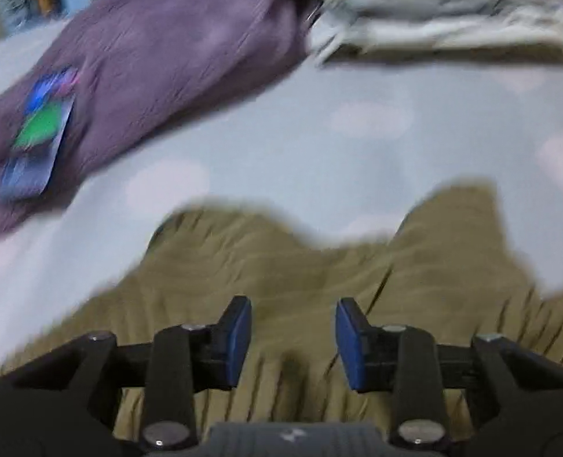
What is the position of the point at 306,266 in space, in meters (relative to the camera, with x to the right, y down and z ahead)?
(0.011, 0.018, 0.202)

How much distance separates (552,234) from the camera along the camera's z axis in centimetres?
23.7

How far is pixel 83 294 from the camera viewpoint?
0.26m

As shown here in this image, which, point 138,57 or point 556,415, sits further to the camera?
point 138,57

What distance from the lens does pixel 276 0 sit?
1.442ft

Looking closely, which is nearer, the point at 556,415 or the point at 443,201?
the point at 556,415

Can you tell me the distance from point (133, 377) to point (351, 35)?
0.41 m

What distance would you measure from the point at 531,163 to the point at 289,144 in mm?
191

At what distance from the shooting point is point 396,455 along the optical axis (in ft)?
0.17

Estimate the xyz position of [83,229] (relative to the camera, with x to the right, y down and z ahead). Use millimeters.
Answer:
(-149, 2, 303)

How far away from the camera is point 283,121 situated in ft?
1.20

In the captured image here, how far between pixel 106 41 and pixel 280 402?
381 mm

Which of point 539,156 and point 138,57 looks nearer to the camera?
point 539,156

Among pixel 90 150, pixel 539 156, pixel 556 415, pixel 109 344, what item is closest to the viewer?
pixel 556 415

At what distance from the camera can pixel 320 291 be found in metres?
0.20

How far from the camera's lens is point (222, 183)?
0.32 m

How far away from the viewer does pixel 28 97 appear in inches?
14.55

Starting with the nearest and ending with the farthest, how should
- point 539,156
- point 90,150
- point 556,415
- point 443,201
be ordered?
1. point 556,415
2. point 443,201
3. point 539,156
4. point 90,150

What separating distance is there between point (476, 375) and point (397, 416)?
0.096ft

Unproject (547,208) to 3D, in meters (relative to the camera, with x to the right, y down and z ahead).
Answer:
(0.178, -0.011, 0.252)

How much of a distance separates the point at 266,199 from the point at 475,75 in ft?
0.86

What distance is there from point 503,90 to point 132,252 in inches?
13.87

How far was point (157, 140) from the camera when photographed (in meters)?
0.38
